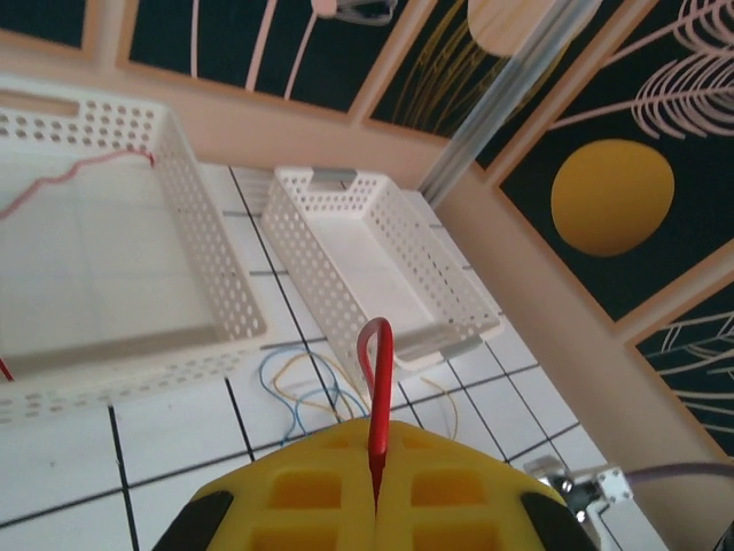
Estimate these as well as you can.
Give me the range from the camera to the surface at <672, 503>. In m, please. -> 0.636 meters.
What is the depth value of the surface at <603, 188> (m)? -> 0.695 meters.
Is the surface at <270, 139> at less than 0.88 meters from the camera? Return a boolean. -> True
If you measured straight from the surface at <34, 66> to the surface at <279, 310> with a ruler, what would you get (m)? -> 0.349 meters.
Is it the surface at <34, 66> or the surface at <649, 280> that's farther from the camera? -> The surface at <649, 280>.
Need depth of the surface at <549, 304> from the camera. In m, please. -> 0.764 meters.
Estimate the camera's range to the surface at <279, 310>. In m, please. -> 0.516 meters.
